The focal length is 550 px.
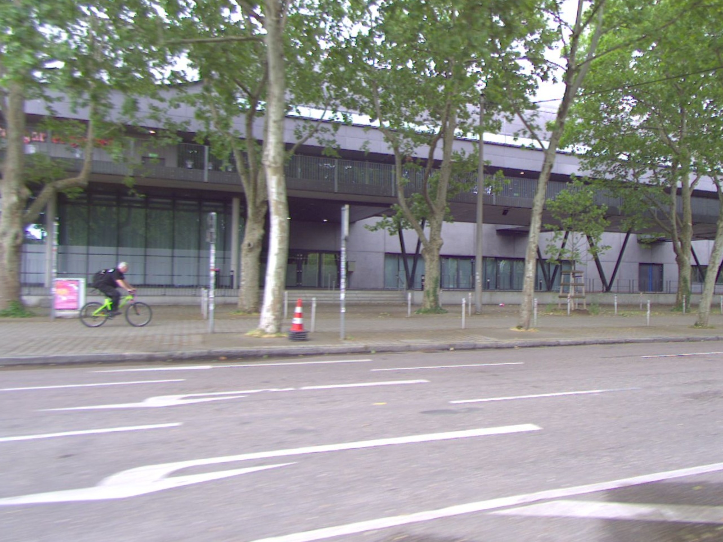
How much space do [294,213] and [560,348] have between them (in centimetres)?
2913

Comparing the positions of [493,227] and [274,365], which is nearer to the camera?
[274,365]

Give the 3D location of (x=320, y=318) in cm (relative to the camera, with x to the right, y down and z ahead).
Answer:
(-125, 146, 1797)

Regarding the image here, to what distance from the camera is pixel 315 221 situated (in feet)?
131

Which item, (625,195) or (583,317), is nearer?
(583,317)

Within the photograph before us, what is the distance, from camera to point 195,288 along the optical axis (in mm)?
26035

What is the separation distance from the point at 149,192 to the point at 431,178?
573 inches

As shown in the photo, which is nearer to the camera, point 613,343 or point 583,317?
point 613,343

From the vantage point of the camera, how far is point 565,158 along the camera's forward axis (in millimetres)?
43387

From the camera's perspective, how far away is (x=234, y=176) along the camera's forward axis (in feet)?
87.1

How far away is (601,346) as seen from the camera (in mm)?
12485

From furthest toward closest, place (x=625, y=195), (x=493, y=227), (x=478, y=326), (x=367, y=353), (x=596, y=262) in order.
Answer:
1. (x=493, y=227)
2. (x=596, y=262)
3. (x=625, y=195)
4. (x=478, y=326)
5. (x=367, y=353)

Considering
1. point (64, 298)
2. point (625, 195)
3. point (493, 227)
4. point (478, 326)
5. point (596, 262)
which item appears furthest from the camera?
point (493, 227)

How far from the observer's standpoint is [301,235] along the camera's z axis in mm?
39736

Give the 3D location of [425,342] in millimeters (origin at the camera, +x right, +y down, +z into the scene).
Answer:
(1531, 1636, 13154)

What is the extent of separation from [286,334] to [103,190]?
20.0 metres

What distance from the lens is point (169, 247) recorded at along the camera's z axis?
29811 mm

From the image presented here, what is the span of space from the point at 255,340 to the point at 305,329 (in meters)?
2.35

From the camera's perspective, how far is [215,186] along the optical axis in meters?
28.6

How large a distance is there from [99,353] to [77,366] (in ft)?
4.69

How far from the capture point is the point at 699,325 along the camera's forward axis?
17.1 metres

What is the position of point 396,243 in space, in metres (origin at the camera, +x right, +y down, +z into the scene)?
(2.69, -2.00, 41.75)

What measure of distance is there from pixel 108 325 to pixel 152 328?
59.2 inches
